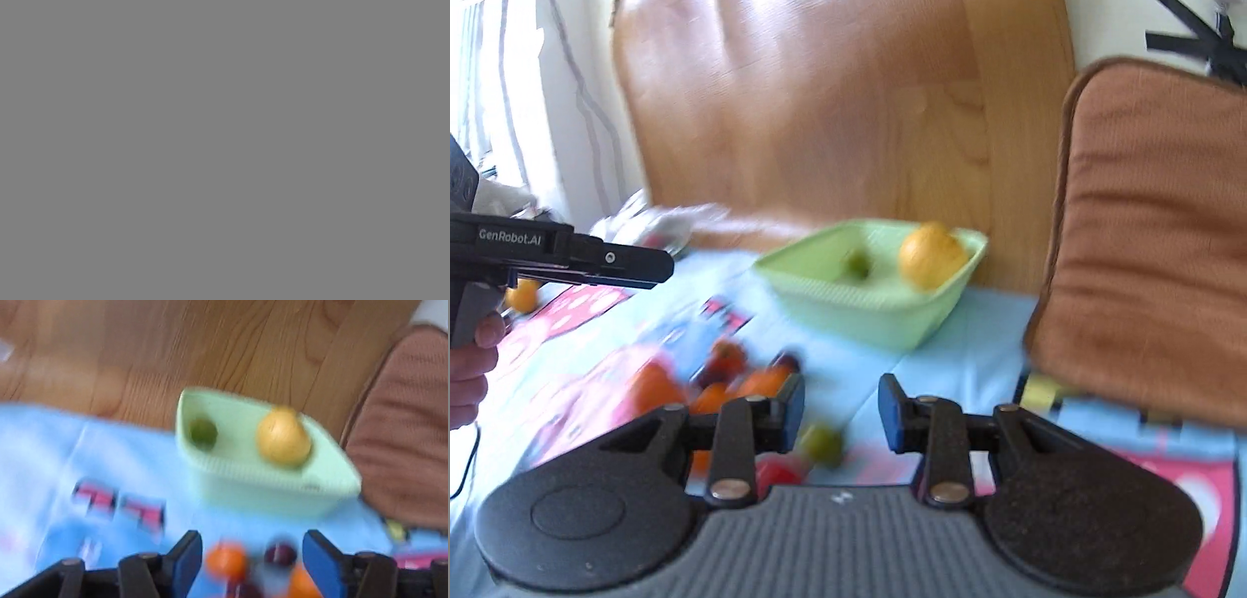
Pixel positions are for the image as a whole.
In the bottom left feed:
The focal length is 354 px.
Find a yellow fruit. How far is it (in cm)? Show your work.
Pixel: (283, 436)
Edge pixels: (267, 414), (296, 467)
Size in the image = √((296 - 267)² + (467 - 414)²) = 60 px
True size ≈ 6.8 cm
Distance from the camera = focal length · true size / size in the image = 354 · 6.8 / 60 = 40.1 cm
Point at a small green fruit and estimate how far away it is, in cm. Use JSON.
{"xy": [202, 433], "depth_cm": 39.1}
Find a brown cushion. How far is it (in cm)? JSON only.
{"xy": [433, 434], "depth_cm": 50.6}
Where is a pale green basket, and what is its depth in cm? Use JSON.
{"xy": [277, 483], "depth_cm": 27.7}
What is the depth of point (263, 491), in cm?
28.6
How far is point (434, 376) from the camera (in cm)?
44.7
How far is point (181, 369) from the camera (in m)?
0.40
